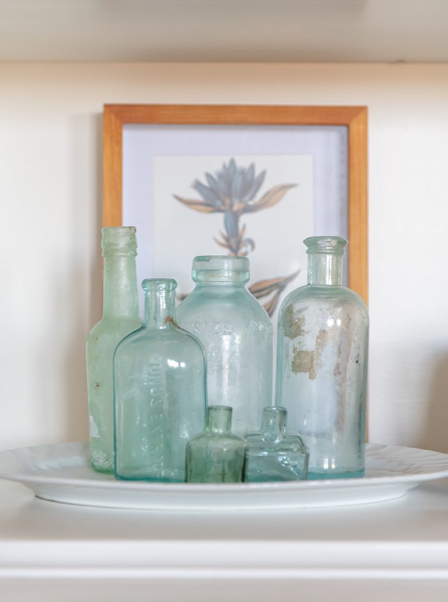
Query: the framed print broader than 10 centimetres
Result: Yes
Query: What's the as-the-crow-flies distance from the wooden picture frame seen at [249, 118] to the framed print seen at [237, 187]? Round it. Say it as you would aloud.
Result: Six centimetres
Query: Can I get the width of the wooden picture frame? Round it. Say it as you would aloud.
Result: Twenty-four centimetres
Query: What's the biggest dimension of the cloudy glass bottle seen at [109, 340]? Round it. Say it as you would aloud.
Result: Nineteen centimetres
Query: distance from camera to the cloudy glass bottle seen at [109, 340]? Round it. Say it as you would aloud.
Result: Ninety-one centimetres
